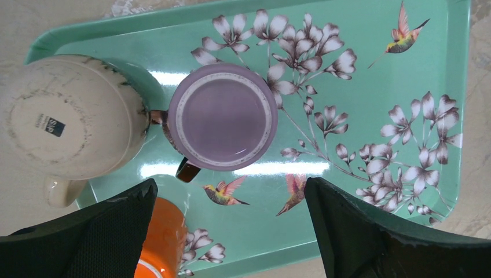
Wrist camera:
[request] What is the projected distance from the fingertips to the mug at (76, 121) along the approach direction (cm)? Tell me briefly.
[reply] Around 4.1 centimeters to go.
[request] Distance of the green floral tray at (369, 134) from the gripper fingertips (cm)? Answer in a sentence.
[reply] The green floral tray at (369, 134) is 21.5 centimeters away.
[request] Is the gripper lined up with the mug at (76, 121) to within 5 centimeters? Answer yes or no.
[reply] No.
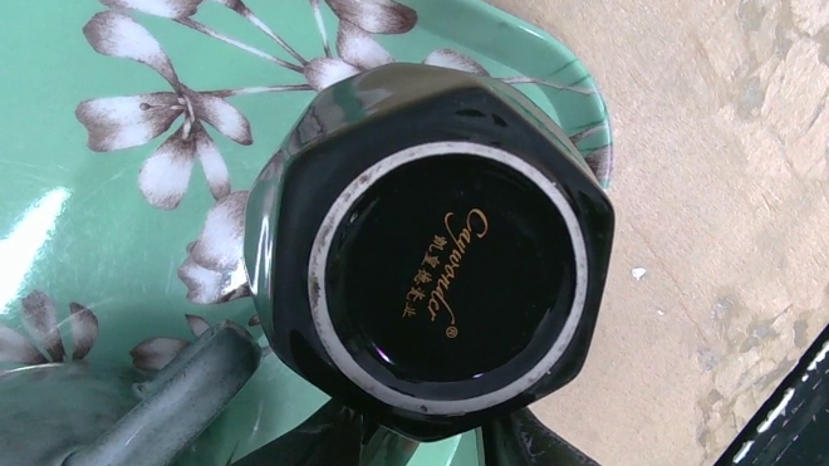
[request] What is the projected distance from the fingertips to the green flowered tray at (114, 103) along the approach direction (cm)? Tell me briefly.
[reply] Around 8.0 centimeters to go.
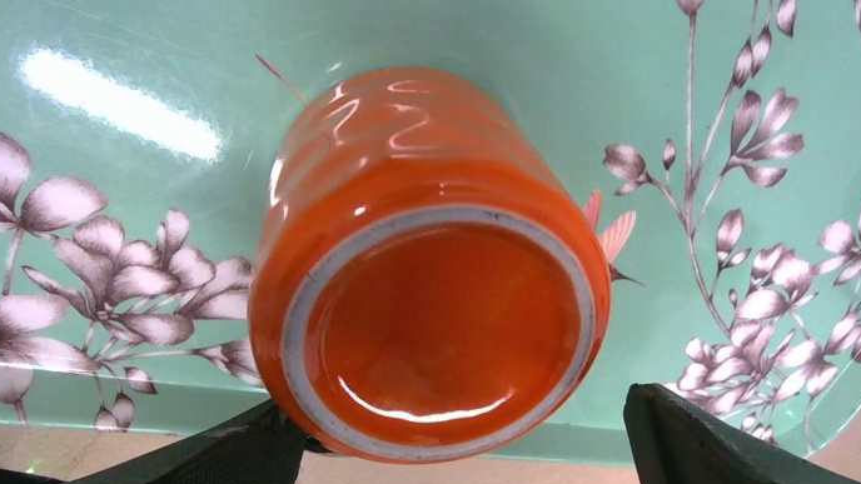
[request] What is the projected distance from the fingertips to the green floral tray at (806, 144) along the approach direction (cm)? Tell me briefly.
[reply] Around 11.6 centimeters to go.
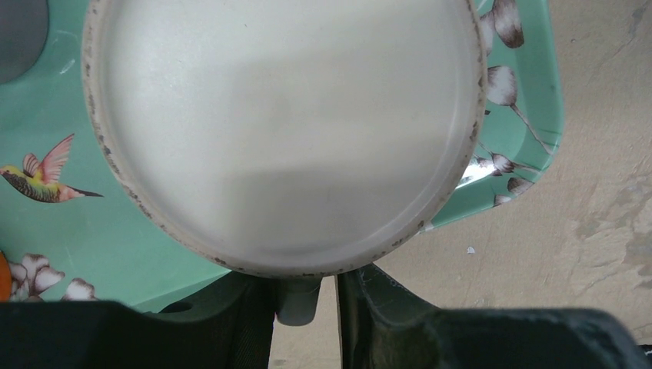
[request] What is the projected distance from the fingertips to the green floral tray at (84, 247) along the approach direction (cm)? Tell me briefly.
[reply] Around 3.2 centimeters to go.
